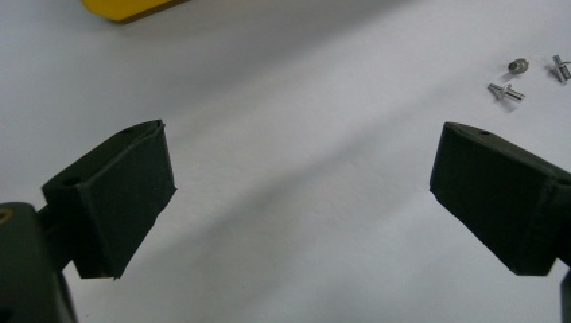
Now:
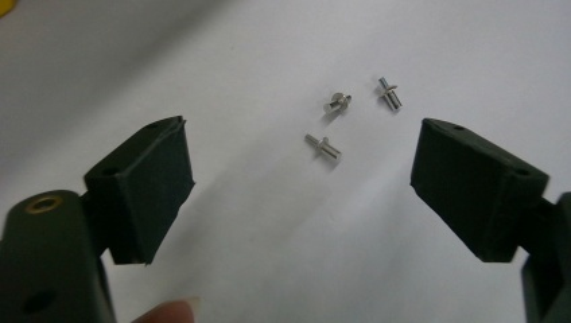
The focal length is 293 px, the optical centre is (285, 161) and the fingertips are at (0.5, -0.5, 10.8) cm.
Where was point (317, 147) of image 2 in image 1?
[501, 92]
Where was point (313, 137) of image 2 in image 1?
[497, 86]
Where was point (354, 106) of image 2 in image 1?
[528, 74]
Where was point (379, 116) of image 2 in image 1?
[548, 84]
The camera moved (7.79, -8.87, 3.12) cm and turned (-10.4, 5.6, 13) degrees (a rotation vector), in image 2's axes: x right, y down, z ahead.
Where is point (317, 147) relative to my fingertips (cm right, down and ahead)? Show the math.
Same point in image 1: (501, 92)
Lens distortion: small
Corrected for the turn = (501, 92) rotated by (10.4, -5.6, -13) degrees = (447, -6)
Shift in y = -6 - 147 = -153 px
Pixels from centre = -6 - 161 = -167 px
Depth = (focal length * move down - pixels from centre * move ahead) / shift = (293 * (-8.87) - (-167) * 3.12) / (-153) = (-2598.91 - (-521.04)) / (-153) = -2077.87 / (-153) = 13.6 cm
Right of the camera = (x - centre x) * depth / focal length = (317 - 285) * 13.6 / 293 = 1.5 cm
Down from the camera = (y - centre y) * depth / focal length = (147 - 161) * 13.6 / 293 = -0.6 cm
From the fingertips = (right, down, depth) - fingertips = (1.5, -0.6, 13.6) - (0.5, -0.5, 10.8) = (1.0, -0.1, 2.8) cm
Would the fingertips close on that exact spot? no
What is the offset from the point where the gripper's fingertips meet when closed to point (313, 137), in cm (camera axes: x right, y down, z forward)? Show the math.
Same point in image 1: (497, 86)
Lens distortion: small
Corrected for the turn = (497, 86) rotated by (10.4, -5.6, -13) degrees = (443, -12)
Shift in y = -12 - 137 = -149 px
Pixels from centre = -12 - 161 = -173 px
Depth = (focal length * move down - pixels from centre * move ahead) / shift = (293 * (-8.87) - (-173) * 3.12) / (-149) = (-2598.91 - (-539.76)) / (-149) = -2059.15 / (-149) = 13.8 cm
Right of the camera = (x - centre x) * depth / focal length = (313 - 285) * 13.8 / 293 = 1.3 cm
Down from the camera = (y - centre y) * depth / focal length = (137 - 161) * 13.8 / 293 = -1.1 cm
From the fingertips = (right, down, depth) - fingertips = (1.3, -1.1, 13.8) - (0.5, -0.5, 10.8) = (0.8, -0.6, 3.0) cm
Would the fingertips close on that exact spot? no
